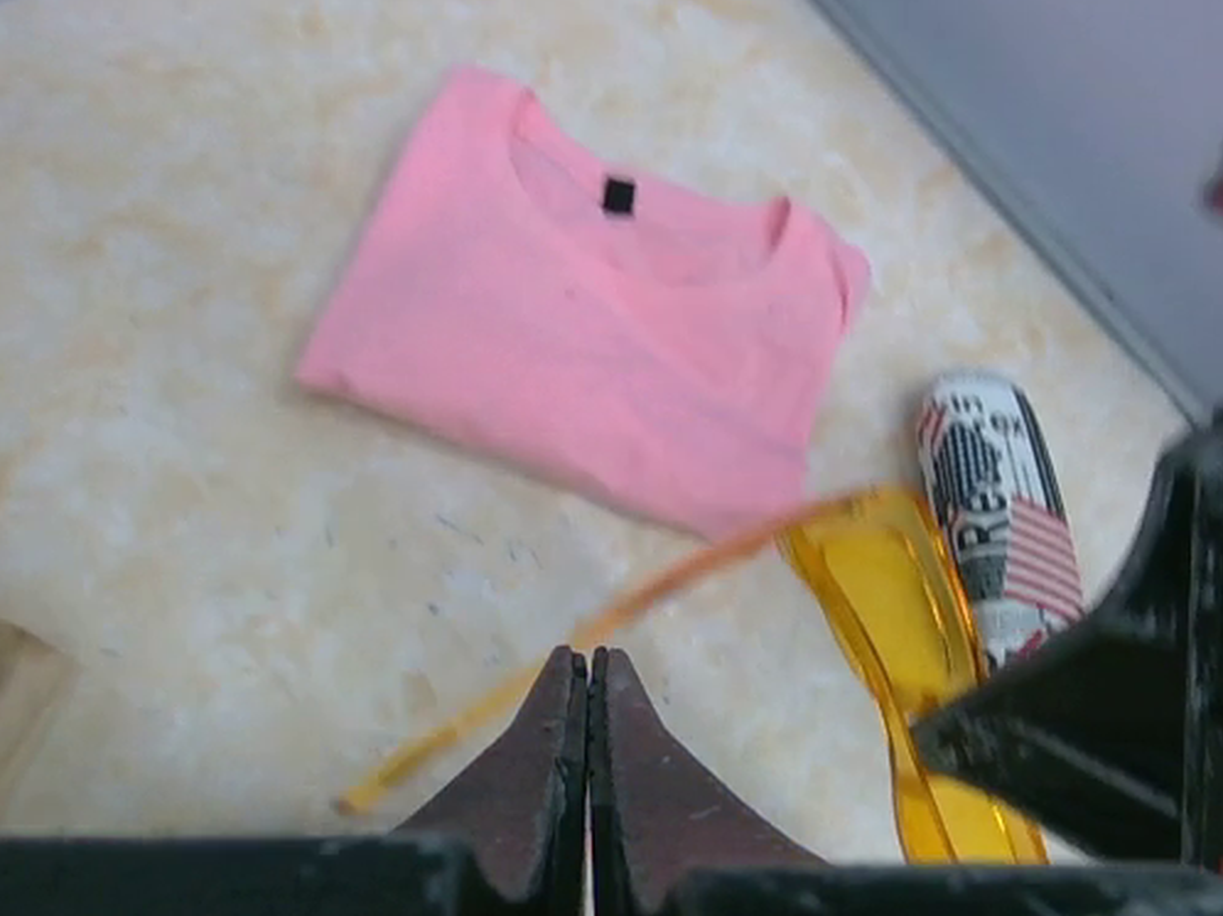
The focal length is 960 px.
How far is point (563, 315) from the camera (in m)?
0.447
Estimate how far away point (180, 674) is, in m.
0.393
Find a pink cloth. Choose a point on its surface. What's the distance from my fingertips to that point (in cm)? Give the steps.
Where the fingertips would meet: at (593, 675), depth ≈ 14.9 cm
Pink cloth: at (637, 352), depth ≈ 45.4 cm
Forward = object depth - fingertip depth = 45.4 - 14.9 = 30.5 cm
Right of the fingertips ≈ 2.3 cm
Down from the fingertips ≈ -11.3 cm
Straight-line distance = sqrt(forward^2 + right^2 + down^2) = sqrt(30.5^2 + 2.3^2 + (-11.3)^2) = 32.6 cm
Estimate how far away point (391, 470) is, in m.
0.439
